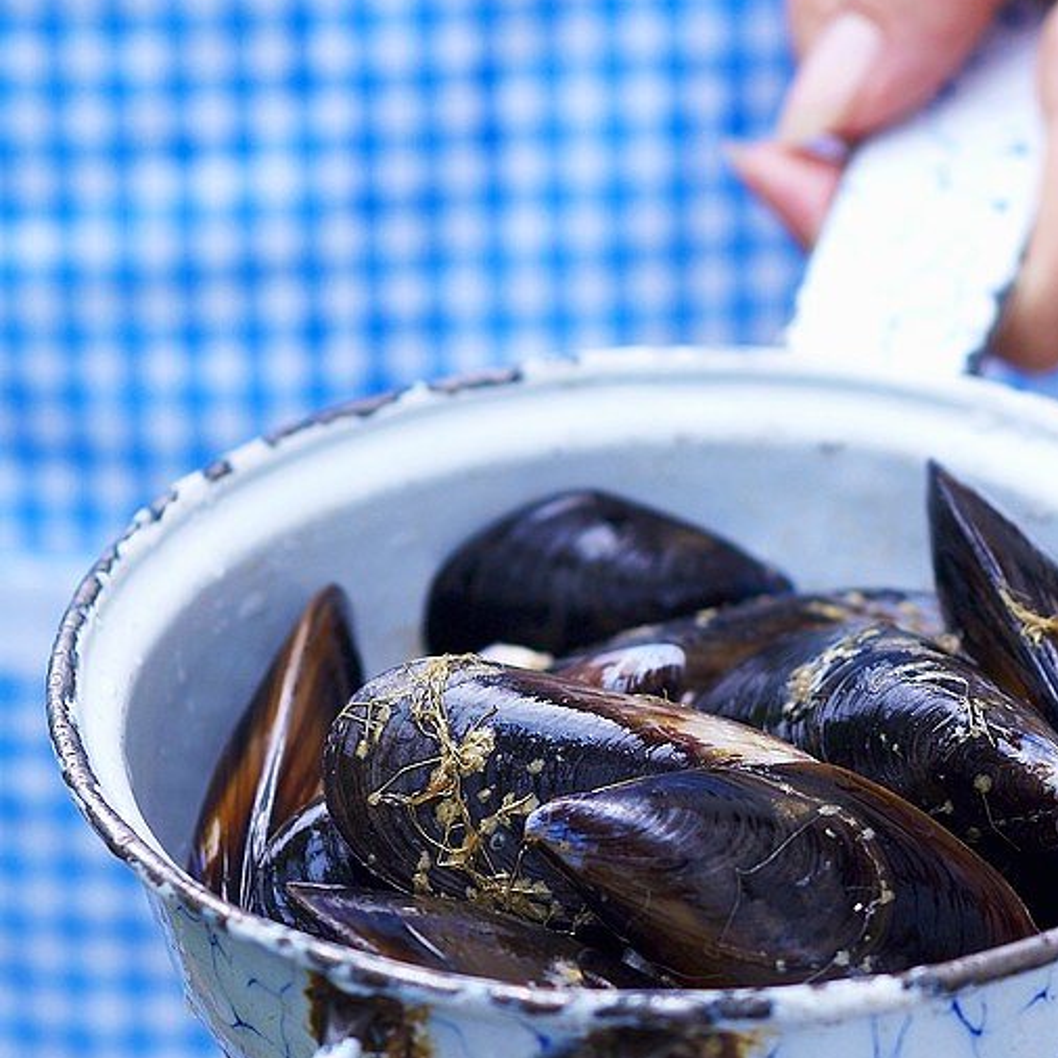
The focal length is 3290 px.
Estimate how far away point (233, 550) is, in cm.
48.7
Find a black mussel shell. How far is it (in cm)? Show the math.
Pixel: (774, 877)
Opposite edges: (530, 841), (1027, 910)
Size in the image = √((1027 − 530)² + (910 − 841)²) = 502 px
Real size ≈ 6.4 cm
Distance = focal length × real size ÷ size in the image = 3290 × 6.4 ÷ 502 = 41.9 cm
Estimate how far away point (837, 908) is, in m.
0.422
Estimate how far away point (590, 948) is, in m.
0.429
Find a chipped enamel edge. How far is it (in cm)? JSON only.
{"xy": [693, 1002], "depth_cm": 38.4}
